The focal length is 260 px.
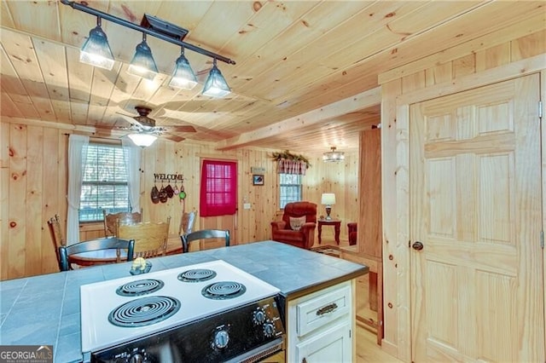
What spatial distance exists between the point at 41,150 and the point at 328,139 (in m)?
4.45

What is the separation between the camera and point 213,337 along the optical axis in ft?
3.23

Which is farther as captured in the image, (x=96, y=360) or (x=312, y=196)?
(x=312, y=196)

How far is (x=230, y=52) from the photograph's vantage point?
175cm

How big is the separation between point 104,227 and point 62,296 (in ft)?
10.7

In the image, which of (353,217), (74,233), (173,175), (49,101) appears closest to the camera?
(49,101)

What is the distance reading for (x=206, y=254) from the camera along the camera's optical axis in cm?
194

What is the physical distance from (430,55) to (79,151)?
4.47 m

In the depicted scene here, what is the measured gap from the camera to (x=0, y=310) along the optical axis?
3.34 feet

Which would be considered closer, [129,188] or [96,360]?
[96,360]

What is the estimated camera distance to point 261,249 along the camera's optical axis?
2.07 metres

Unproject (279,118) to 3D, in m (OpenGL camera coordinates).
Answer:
(0.09, 0.85, -3.53)

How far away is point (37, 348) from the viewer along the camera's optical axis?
2.58 ft

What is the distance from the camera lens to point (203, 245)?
5.09 meters

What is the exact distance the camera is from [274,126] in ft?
12.6

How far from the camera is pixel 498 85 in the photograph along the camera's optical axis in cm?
164

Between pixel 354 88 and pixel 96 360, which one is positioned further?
pixel 354 88

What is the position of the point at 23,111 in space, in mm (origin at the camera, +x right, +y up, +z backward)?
(-3012, 849, -3160)

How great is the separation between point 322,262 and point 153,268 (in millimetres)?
1052

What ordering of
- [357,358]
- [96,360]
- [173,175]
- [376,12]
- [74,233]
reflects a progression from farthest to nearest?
[173,175] > [74,233] > [357,358] > [376,12] > [96,360]

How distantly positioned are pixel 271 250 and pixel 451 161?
1460 mm

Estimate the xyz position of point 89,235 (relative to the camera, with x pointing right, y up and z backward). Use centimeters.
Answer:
(-278, -82, -396)

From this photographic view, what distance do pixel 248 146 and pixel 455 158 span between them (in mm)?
4248
